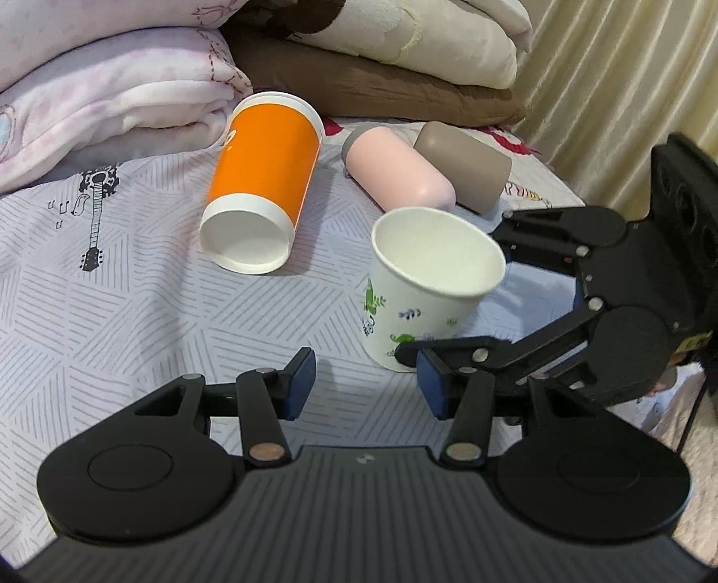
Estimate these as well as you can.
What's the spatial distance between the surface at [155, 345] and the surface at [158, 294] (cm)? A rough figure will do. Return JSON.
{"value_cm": 4}
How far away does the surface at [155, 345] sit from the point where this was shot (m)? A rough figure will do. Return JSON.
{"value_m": 0.16}
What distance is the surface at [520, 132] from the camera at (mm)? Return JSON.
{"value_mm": 1041}
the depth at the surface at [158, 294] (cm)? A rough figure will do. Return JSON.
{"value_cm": 18}
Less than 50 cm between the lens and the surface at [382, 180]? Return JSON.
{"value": true}
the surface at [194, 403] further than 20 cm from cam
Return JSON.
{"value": false}
